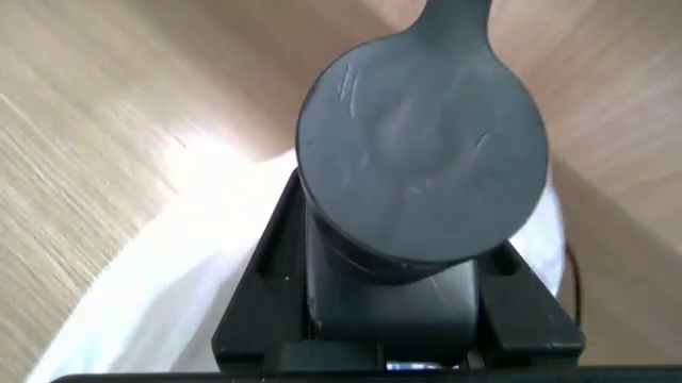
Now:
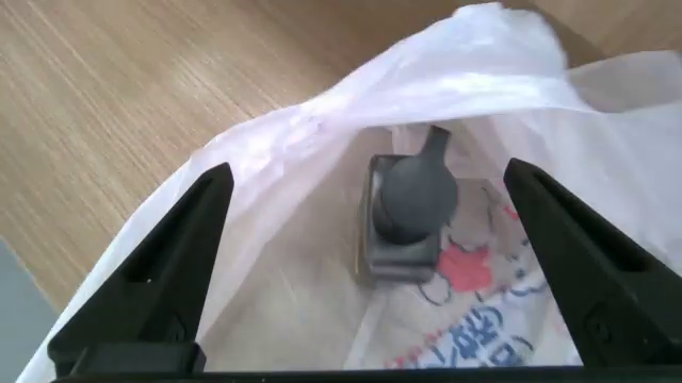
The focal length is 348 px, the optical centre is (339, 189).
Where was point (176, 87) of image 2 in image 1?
[117, 129]
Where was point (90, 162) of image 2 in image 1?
[17, 207]
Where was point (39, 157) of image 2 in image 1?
out of view
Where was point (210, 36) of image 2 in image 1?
[153, 80]
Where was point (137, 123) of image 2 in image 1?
[75, 166]
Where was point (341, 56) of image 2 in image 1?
[282, 105]
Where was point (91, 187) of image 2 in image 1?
[20, 235]
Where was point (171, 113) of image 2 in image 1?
[112, 155]
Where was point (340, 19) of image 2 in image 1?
[280, 71]
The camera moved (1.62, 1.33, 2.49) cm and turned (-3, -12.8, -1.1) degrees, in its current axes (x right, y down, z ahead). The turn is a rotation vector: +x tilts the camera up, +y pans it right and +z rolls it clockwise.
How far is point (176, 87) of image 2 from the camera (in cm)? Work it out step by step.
Match in image 1: (117, 129)
Lens distortion: small
Corrected for the turn = (117, 129) rotated by (3, 12.8, 1.1) degrees = (214, 114)
Shift in x = 214 - 176 = 38 px
Pixels from centre = 214 - 339 = -125 px
Depth = (focal length * move right - pixels from centre * move ahead) / shift = (348 * 1.62 - (-125) * 2.49) / 38 = (563.76 - (-311.25)) / 38 = 875.01 / 38 = 23.0 cm
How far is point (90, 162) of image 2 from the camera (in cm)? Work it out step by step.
Match in image 1: (17, 207)
Lens distortion: small
Corrected for the turn = (17, 207) rotated by (3, 12.8, 1.1) degrees = (138, 183)
Shift in x = 138 - 90 = 48 px
Pixels from centre = 138 - 339 = -201 px
Depth = (focal length * move right - pixels from centre * move ahead) / shift = (348 * 1.62 - (-201) * 2.49) / 48 = (563.76 - (-500.49)) / 48 = 1064.25 / 48 = 22.2 cm
